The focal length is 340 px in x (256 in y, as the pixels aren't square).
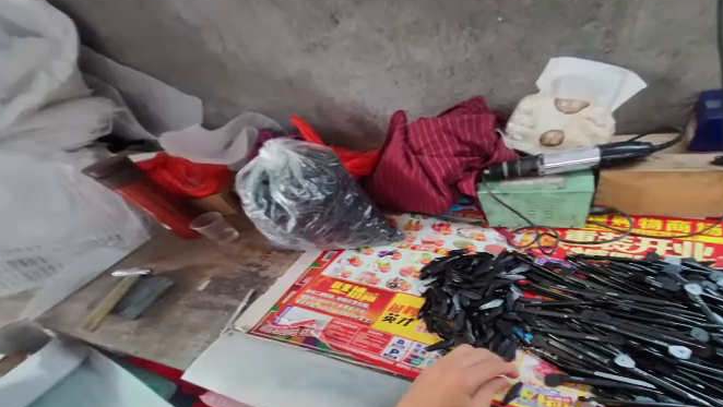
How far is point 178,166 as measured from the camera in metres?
0.80

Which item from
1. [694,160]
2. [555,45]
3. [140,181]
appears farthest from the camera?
[140,181]

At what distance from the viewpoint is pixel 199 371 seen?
0.47m

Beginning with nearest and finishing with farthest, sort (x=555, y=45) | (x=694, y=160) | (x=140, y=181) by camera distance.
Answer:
(x=694, y=160)
(x=555, y=45)
(x=140, y=181)

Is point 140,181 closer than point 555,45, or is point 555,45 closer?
point 555,45

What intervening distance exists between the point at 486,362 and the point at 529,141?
436 millimetres

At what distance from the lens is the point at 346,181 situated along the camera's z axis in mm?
546

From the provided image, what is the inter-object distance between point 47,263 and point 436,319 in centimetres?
92.6

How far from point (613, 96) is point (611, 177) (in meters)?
0.14

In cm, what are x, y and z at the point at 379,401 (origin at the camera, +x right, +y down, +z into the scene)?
(1.4, 28.5, 32.9)

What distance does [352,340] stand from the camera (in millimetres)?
424

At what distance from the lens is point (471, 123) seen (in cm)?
50.6

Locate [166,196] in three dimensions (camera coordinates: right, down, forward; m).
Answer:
(-0.370, -0.007, 0.797)

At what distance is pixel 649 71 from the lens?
0.46m

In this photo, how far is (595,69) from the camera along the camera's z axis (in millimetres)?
480

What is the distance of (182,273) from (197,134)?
1.218ft

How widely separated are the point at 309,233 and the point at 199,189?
1.184 feet

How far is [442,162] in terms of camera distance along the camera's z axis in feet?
1.65

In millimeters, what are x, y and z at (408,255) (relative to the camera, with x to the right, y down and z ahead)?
(75, 109, 545)

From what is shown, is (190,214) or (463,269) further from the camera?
(190,214)

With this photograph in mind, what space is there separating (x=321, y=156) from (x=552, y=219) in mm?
367

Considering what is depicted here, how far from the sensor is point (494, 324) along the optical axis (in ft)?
1.18
